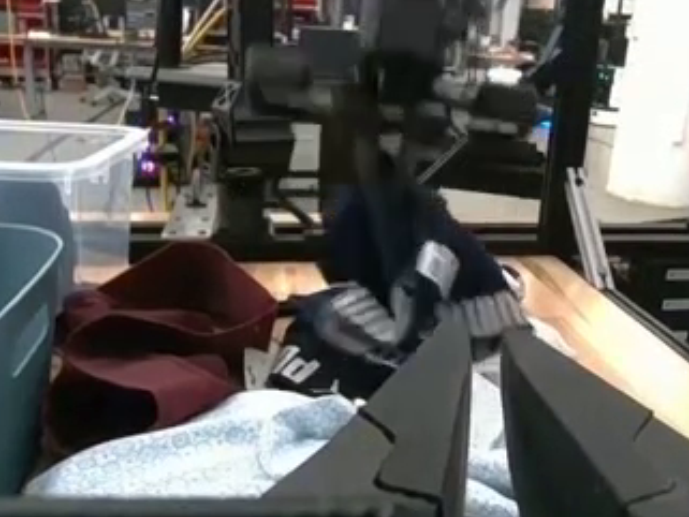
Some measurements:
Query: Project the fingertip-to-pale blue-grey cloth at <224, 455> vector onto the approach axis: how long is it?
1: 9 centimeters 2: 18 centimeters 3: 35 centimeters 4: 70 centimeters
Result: 2: 18 centimeters
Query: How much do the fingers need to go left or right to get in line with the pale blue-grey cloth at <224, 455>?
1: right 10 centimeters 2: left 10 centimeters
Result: 2: left 10 centimeters
